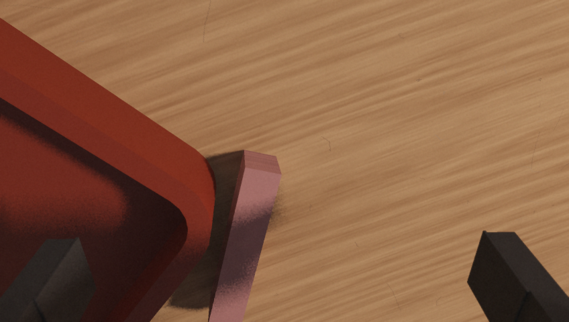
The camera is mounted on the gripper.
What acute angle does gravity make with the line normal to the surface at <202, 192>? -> approximately 90°
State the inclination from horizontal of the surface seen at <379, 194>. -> approximately 0°
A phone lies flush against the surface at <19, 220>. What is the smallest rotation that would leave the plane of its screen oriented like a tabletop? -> approximately 0°
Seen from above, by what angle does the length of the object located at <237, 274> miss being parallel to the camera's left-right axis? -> approximately 76°
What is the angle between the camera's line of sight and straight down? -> approximately 21°
